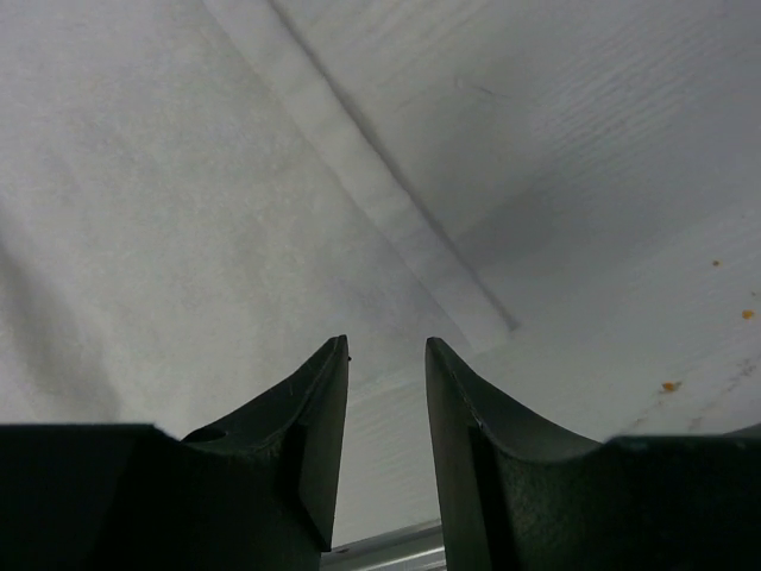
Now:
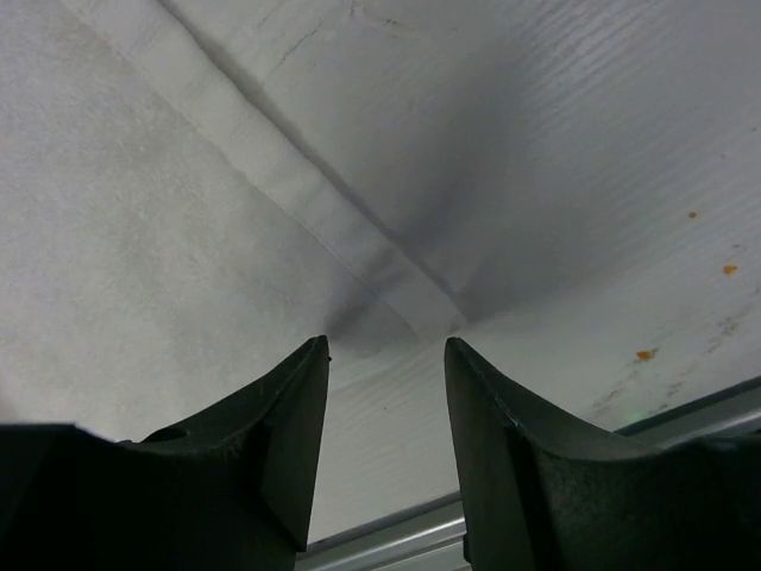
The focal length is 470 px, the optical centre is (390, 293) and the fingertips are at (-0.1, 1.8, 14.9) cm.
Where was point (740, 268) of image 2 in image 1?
[757, 314]
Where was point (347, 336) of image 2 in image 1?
[410, 339]
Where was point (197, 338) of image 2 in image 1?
[281, 328]
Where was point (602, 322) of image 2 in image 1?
[632, 352]
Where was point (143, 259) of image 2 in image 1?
[251, 256]
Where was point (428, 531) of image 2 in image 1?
[440, 548]
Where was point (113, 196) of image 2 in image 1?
[241, 202]
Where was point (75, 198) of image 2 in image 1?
[211, 200]
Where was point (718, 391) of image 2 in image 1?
[735, 430]
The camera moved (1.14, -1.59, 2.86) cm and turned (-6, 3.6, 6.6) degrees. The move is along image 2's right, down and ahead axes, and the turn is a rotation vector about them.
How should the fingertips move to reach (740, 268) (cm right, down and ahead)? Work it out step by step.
Match in image 1: (757, 314)
Lens distortion: small
Corrected for the turn = (757, 314) rotated by (6, -3.6, -6.6) degrees = (711, 226)
Disparity in y = 226 − 268 = -42 px
Pixels from centre = 226 − 293 = -67 px
Depth = (focal length × move down − pixels from centre × move ahead) / disparity = (470 × (-1.59) − (-67) × 2.86) / (-42) = (-747.3 − (-191.62)) / (-42) = -555.68 / (-42) = 13.2 cm
Right of the camera ≈ 10.0 cm
Down from the camera ≈ -0.7 cm
Offset = (right, down, depth) − fingertips = (10.0, -0.7, 13.2) − (-0.1, 1.8, 14.9) = (10.1, -2.5, -1.7) cm
If I closed now, would that point be between the fingertips? no
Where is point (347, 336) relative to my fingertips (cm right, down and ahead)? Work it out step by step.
Match in image 1: (410, 339)
Lens distortion: small
Corrected for the turn = (410, 339) rotated by (6, -3.6, -6.6) degrees = (383, 289)
Disparity in y = 289 − 336 = -47 px
Pixels from centre = 289 − 293 = -4 px
Depth = (focal length × move down − pixels from centre × move ahead) / disparity = (470 × (-1.59) − (-4) × 2.86) / (-47) = (-747.3 − (-11.44)) / (-47) = -735.86 / (-47) = 15.7 cm
Right of the camera = (x − centre x) × depth / focal length = (347 − 390) × 15.7 / 470 = -1.4 cm
Down from the camera = (y − centre y) × depth / focal length = (336 − 293) × 15.7 / 470 = 1.4 cm
Offset = (right, down, depth) − fingertips = (-1.4, 1.4, 15.7) − (-0.1, 1.8, 14.9) = (-1.3, -0.4, 0.8) cm
If I closed now, would that point be between the fingertips? maybe
